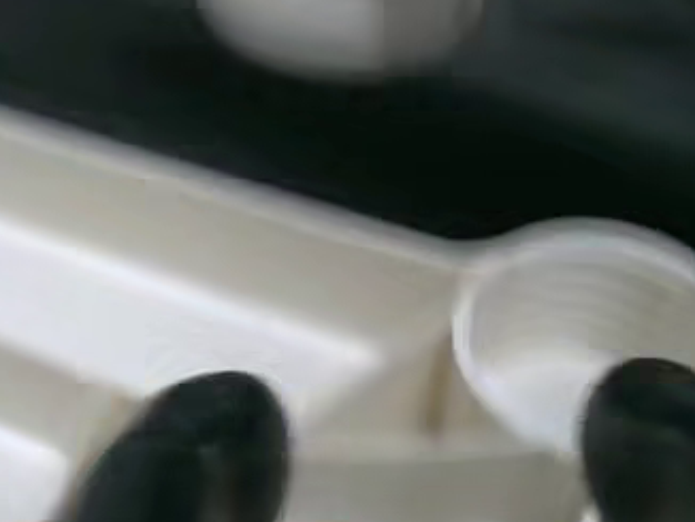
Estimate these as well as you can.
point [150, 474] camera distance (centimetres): 7.0
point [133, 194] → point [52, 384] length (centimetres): 4.7
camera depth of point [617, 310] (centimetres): 16.6
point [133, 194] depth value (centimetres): 19.0
